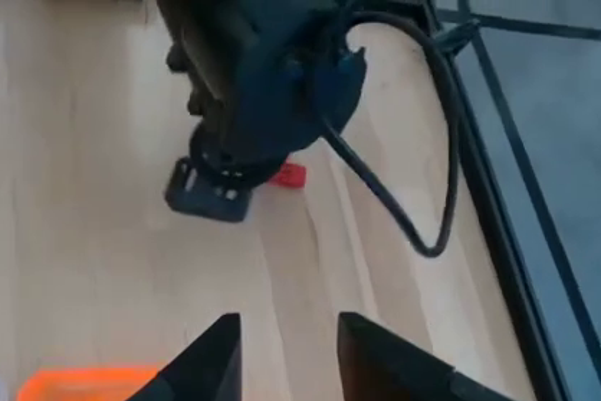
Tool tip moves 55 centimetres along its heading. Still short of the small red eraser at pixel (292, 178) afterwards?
No

